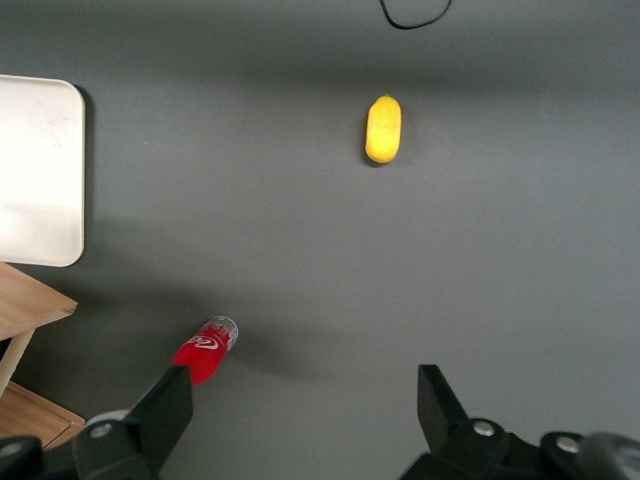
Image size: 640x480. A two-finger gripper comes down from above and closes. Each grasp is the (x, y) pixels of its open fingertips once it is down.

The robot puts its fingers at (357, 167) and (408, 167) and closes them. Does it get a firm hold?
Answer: No

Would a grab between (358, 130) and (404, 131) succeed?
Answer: Yes

